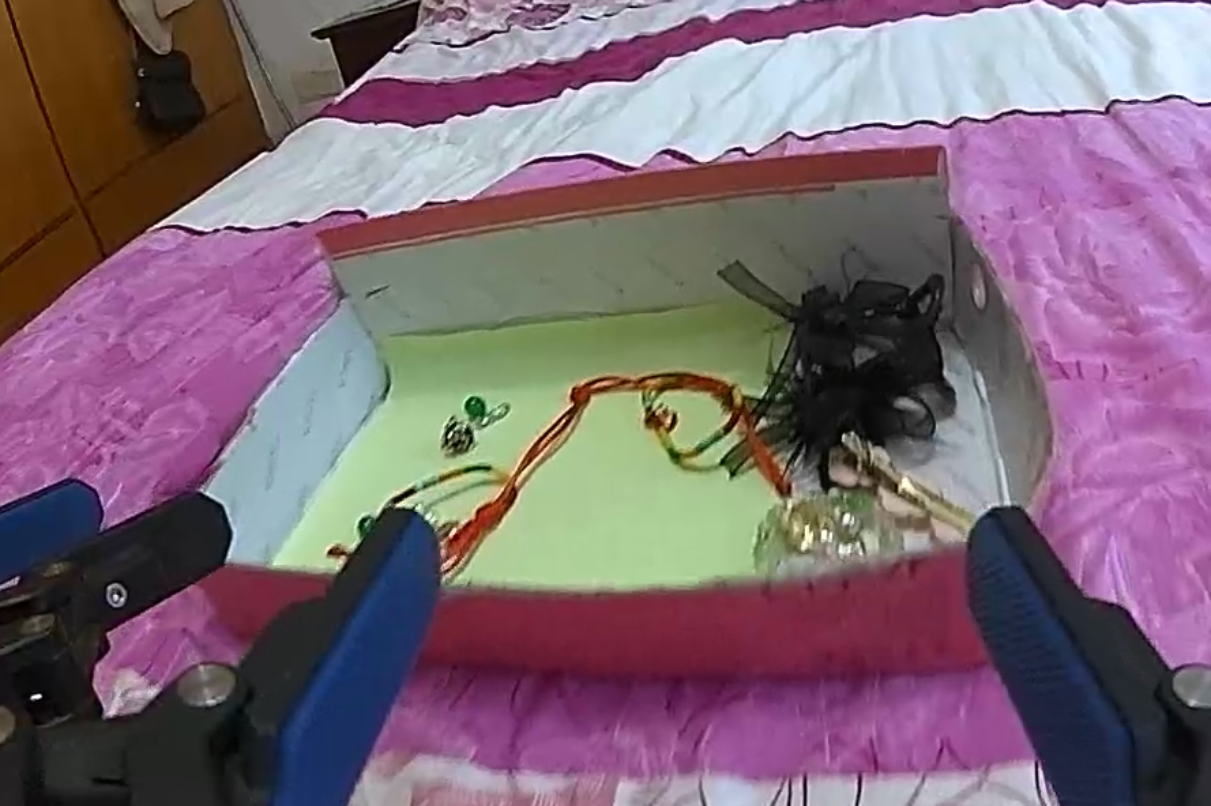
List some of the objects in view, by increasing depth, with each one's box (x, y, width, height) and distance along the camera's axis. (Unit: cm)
black ribbon hair accessory: [721, 263, 235, 215]; 27.1 cm
black bag: [136, 41, 71, 94]; 188.4 cm

